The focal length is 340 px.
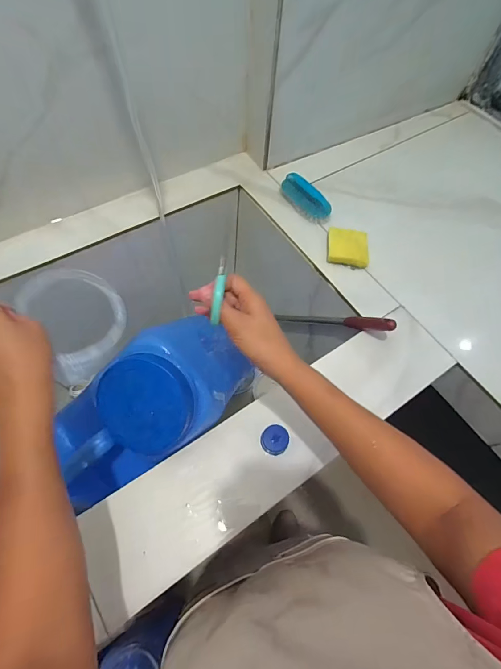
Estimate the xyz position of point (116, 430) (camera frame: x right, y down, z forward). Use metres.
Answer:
(-0.169, 0.122, 0.433)

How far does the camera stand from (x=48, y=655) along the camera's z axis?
0.238 m

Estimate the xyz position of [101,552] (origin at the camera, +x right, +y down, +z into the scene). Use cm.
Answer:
(-17.6, 25.8, 40.2)

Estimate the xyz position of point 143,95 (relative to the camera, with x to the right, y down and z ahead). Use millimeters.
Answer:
(-184, -410, 599)

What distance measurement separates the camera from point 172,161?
0.684m

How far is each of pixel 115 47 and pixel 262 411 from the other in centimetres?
59.4

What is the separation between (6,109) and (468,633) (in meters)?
0.757

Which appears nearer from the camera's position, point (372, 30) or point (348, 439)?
point (348, 439)

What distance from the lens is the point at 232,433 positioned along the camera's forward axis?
0.474 m

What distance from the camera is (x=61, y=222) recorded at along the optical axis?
0.656m

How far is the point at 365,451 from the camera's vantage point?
1.078ft

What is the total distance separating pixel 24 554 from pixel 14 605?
32mm

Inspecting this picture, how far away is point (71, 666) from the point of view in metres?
0.237

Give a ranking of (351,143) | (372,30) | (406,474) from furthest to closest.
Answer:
1. (351,143)
2. (372,30)
3. (406,474)

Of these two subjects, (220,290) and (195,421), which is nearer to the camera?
(220,290)

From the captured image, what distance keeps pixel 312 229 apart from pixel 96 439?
520 millimetres

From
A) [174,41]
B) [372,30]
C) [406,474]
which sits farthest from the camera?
[372,30]

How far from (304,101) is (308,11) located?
0.136 meters

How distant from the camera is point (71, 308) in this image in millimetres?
433

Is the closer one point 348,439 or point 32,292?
point 348,439

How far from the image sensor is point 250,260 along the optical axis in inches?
33.39

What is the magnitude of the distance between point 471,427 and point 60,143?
84.5 cm

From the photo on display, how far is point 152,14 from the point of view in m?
0.540
